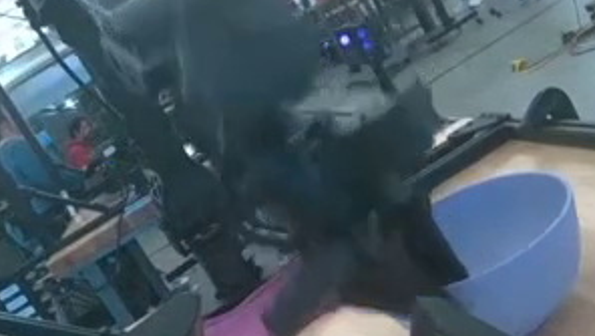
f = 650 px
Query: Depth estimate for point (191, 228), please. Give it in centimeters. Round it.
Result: 71 centimeters.
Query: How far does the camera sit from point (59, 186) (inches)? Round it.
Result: 89 inches.
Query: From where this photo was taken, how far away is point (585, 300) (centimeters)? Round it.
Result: 44 centimeters.
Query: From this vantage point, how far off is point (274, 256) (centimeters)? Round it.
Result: 74 centimeters.
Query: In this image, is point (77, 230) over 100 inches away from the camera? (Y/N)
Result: N.
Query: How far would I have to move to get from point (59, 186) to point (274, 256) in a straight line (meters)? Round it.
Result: 1.73 meters.
